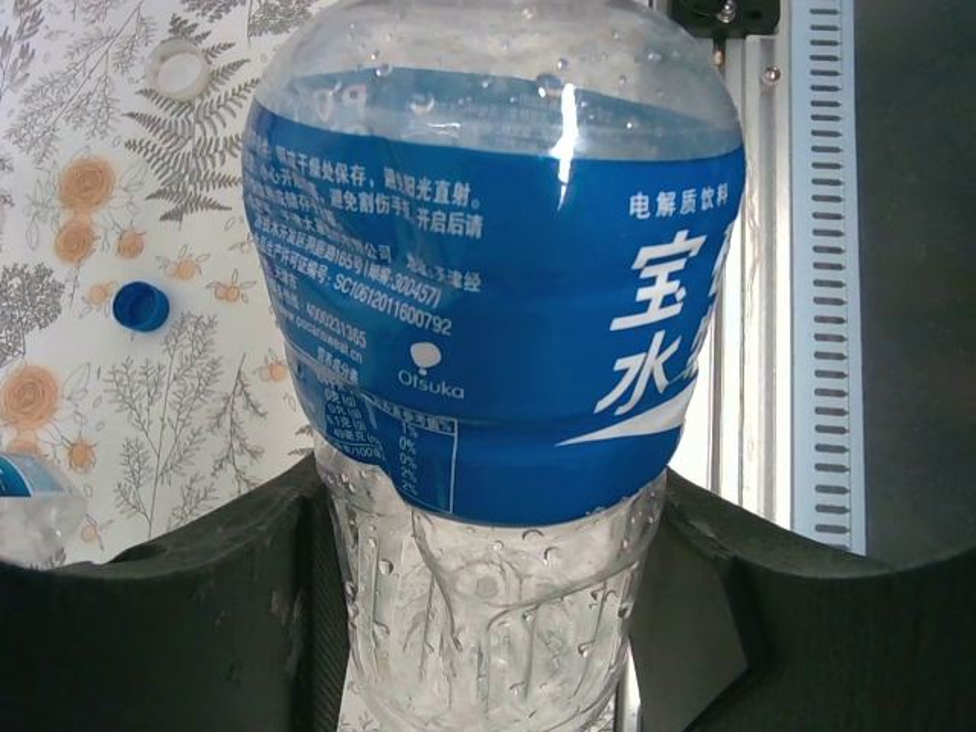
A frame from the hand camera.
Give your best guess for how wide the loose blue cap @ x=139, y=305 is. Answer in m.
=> 0.034
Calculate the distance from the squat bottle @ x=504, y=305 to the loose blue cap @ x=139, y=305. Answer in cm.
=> 38.7
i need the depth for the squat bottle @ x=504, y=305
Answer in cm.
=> 6.1
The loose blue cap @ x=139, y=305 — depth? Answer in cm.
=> 37.7
